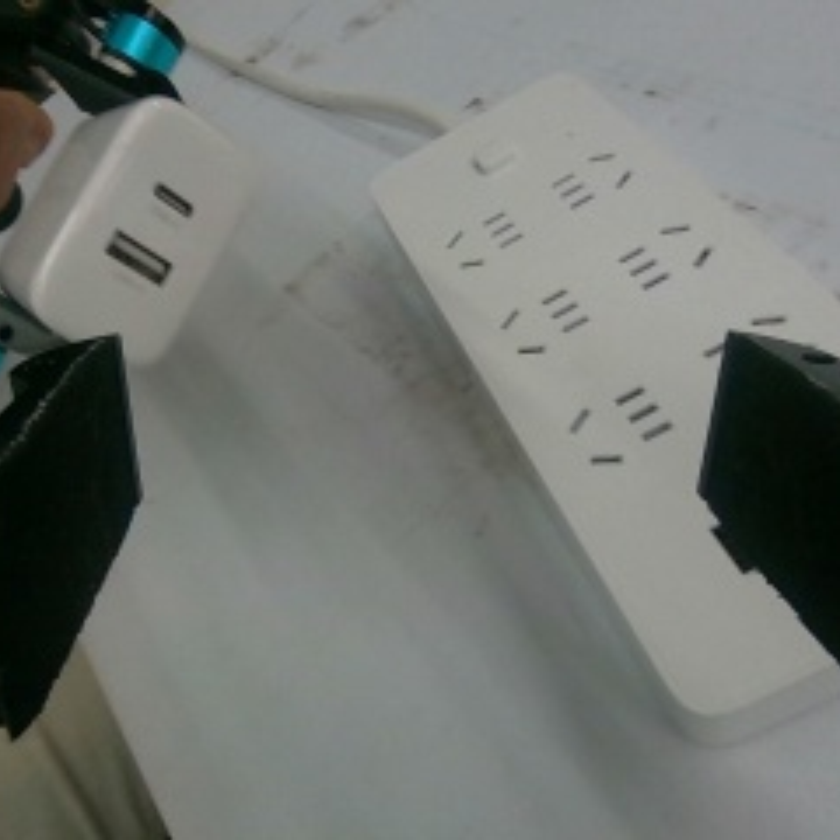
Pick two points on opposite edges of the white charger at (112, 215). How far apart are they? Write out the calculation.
Real span: about 3.7 cm
Edge pixels: (47, 178), (208, 270)
Span in the image = sqrt((208 - 47)^2 + (270 - 178)^2) = 185 px
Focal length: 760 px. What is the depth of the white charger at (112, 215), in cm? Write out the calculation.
Depth = focal length * real span / span in the image = 760 * 3.7 / 185 = 15.2 cm
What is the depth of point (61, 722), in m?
0.405
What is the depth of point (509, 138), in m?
0.269
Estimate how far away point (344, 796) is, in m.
0.199
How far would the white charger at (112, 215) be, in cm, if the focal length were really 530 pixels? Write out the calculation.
Depth = focal length * real span / span in the image = 530 * 3.7 / 185 = 10.6 cm
